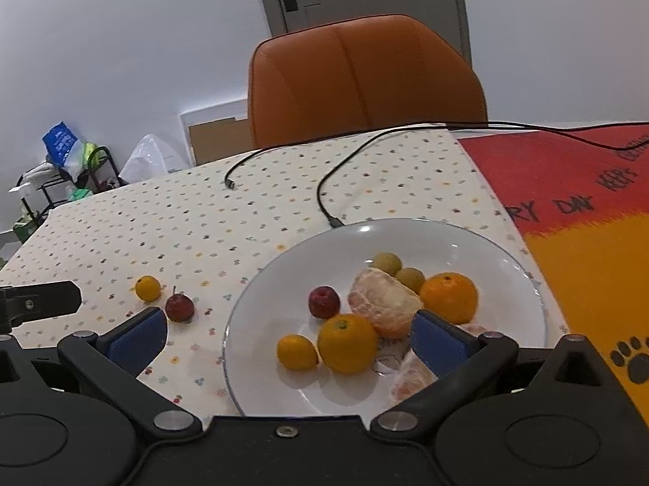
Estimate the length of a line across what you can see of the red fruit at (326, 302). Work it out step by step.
Actual size ≈ 2.3 cm
Opposite edges: (308, 302), (340, 302)
Apparent size = 340 − 308 = 32 px
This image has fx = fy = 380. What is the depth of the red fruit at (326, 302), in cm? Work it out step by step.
Depth = focal length × actual size / apparent size = 380 × 2.3 / 32 = 27.3 cm
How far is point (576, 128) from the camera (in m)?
0.419
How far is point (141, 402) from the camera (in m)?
0.060
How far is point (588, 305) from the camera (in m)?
0.222
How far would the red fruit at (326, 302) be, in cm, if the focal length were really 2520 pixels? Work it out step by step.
Depth = focal length × actual size / apparent size = 2520 × 2.3 / 32 = 181.1 cm
